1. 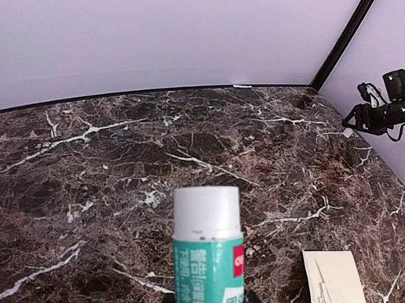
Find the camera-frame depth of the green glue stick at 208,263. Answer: roughly 7.3 cm
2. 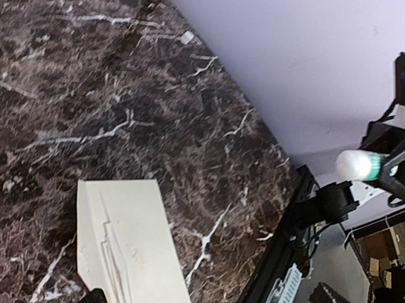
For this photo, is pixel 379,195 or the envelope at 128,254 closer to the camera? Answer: the envelope at 128,254
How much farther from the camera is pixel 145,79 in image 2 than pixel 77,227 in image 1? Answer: 17.3 cm
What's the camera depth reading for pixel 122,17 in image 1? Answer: roughly 42.2 cm
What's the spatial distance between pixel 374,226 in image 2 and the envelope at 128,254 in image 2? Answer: roughly 76.8 cm
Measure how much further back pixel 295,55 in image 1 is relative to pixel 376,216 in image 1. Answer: roughly 25.2 cm
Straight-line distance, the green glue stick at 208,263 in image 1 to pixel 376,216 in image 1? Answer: roughly 58.9 cm
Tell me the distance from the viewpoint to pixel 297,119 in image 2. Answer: roughly 74.6 cm
